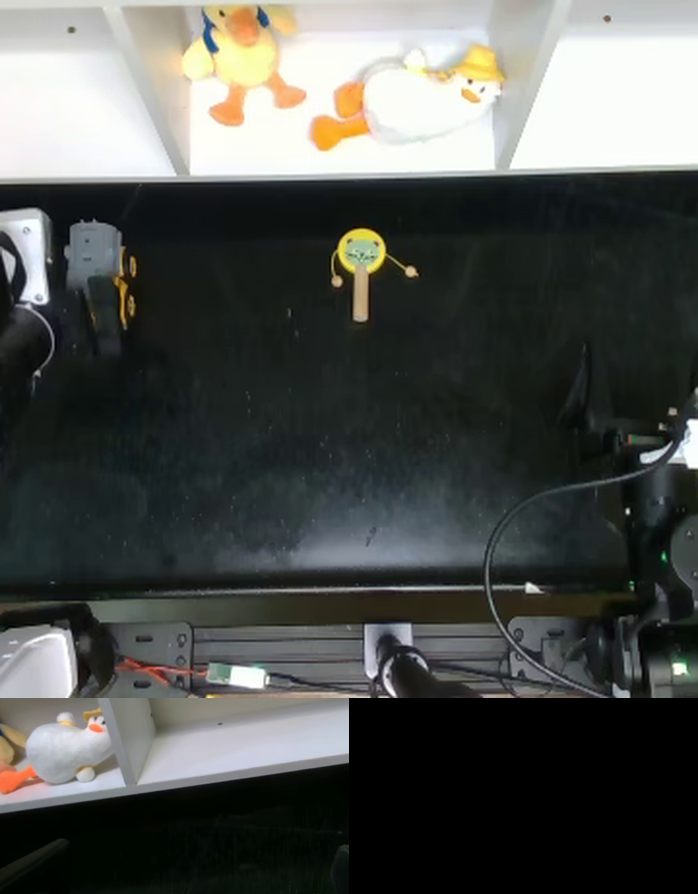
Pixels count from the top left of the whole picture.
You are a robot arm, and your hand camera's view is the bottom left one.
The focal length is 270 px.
Going 40 cm along the direction the fingers point: short of the white plush duck seen at x=64, y=752 still?
(1) Yes (2) No
=> (2)
right of the claw: the white plush duck seen at x=64, y=752?
(1) No (2) Yes
=> (1)
